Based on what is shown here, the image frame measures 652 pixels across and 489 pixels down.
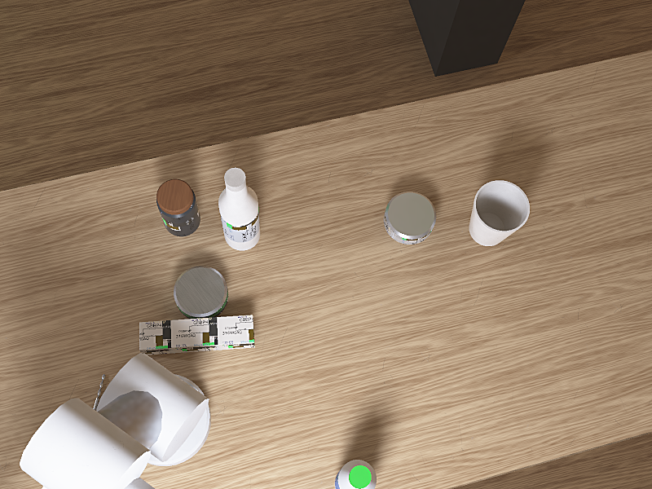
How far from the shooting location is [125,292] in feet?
4.52

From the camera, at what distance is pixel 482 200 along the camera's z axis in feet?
4.61

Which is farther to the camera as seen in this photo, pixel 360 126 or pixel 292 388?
pixel 360 126

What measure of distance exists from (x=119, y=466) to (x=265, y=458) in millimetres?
357

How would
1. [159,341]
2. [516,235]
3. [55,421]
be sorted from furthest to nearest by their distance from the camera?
[516,235] > [159,341] > [55,421]

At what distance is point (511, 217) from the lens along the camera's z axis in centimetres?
141.1

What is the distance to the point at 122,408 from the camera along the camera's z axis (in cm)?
108.0

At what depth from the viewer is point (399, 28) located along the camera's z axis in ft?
8.77

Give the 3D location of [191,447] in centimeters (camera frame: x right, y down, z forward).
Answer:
(-19.9, 30.1, 126.8)

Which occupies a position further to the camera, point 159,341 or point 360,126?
point 360,126

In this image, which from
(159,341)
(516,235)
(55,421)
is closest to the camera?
(55,421)

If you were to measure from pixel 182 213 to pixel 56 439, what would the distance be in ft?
1.46

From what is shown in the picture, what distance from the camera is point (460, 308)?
1.40m

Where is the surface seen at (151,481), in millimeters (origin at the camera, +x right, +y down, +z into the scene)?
(-262, 356, 1282)

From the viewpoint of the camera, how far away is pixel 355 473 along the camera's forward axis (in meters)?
1.16

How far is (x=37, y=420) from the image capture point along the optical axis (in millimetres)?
1304

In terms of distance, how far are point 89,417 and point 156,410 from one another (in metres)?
0.12

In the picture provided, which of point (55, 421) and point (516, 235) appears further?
point (516, 235)

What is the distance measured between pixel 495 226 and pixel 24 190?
2.610ft

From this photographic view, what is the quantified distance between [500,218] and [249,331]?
1.531 feet

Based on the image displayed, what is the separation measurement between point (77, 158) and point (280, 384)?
139.1 cm

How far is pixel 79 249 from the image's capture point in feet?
4.58

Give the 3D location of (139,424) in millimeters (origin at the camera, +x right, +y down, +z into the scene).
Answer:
(-235, 227, 1077)
